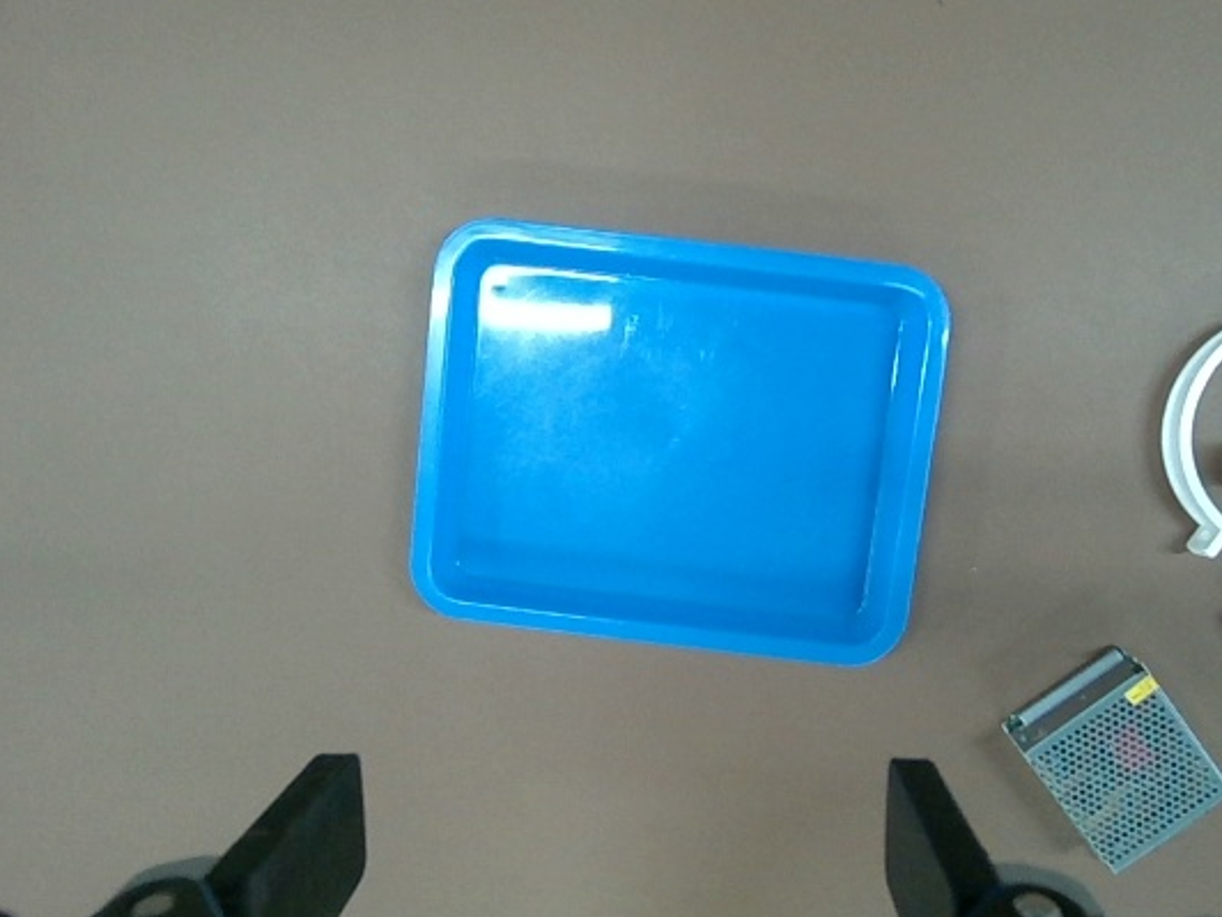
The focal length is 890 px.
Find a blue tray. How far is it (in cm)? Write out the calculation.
Pixel: (676, 449)
Edge pixels: (423, 412), (929, 471)
Apparent size = sqrt((929 - 423)**2 + (471 - 412)**2) = 509 px
Real size ~ 33.4 cm
Distance = focal length * real size / apparent size = 890 * 33.4 / 509 = 58.4 cm
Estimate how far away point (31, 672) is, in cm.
63.4
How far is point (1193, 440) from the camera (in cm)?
60.5
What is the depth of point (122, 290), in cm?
60.4
